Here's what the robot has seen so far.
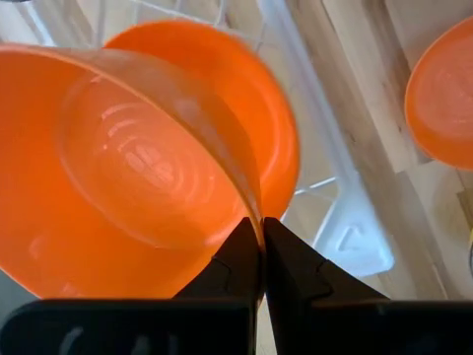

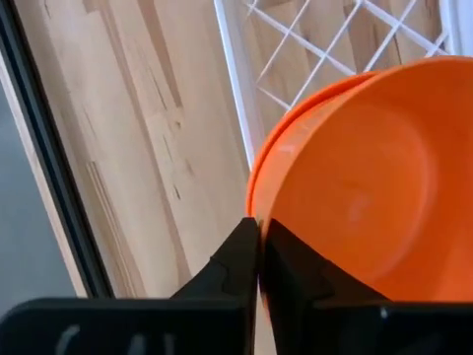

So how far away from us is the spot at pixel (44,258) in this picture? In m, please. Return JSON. {"estimate_m": 1.255}
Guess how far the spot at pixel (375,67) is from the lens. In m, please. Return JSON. {"estimate_m": 0.315}
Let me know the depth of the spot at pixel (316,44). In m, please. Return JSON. {"estimate_m": 0.315}
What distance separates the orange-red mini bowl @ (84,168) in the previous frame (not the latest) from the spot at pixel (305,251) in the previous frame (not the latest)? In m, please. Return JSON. {"estimate_m": 0.118}
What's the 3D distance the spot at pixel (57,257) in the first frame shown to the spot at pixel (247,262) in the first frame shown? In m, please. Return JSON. {"estimate_m": 0.117}
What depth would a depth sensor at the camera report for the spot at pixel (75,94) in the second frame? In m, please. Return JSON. {"estimate_m": 0.336}
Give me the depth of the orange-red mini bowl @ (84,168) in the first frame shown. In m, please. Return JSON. {"estimate_m": 0.153}
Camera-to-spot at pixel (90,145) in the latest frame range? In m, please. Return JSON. {"estimate_m": 0.343}
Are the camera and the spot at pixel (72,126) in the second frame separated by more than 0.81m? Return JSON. {"estimate": false}
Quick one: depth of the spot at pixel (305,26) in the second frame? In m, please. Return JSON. {"estimate_m": 0.313}
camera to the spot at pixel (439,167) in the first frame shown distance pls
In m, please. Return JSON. {"estimate_m": 0.303}
